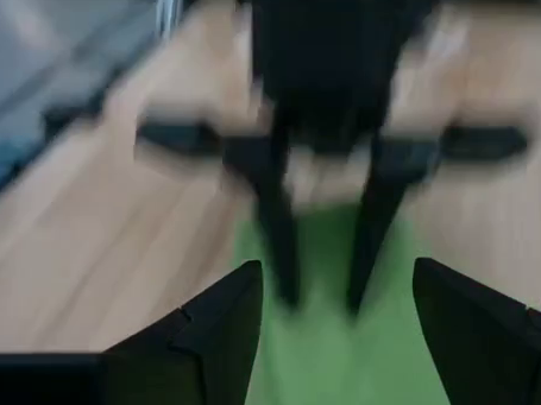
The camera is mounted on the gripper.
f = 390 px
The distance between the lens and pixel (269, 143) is 7 inches.
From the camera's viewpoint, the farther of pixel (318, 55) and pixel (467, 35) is pixel (467, 35).
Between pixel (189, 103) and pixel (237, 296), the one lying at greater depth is pixel (189, 103).
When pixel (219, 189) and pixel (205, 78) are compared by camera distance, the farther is pixel (205, 78).
